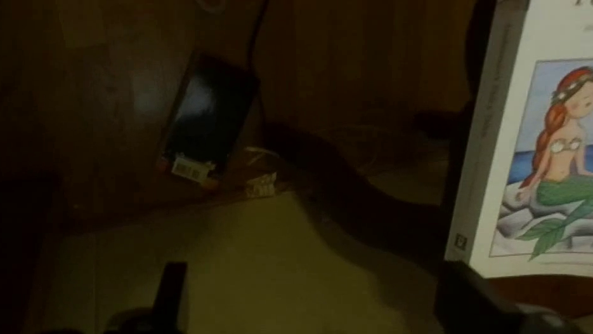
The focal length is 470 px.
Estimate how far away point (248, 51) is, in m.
0.732
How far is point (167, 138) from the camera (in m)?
0.748
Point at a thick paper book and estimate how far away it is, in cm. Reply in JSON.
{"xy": [542, 223], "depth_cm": 27.6}
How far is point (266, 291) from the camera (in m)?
0.556
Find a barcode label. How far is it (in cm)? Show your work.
Position in the image: (187, 169)
Endpoints: (173, 163), (207, 175)
Size in the image = √((207 - 173)² + (175 - 163)²) = 36 px
Real size ≈ 5.9 cm
Distance = focal length × real size / size in the image = 470 × 5.9 / 36 = 77.0 cm
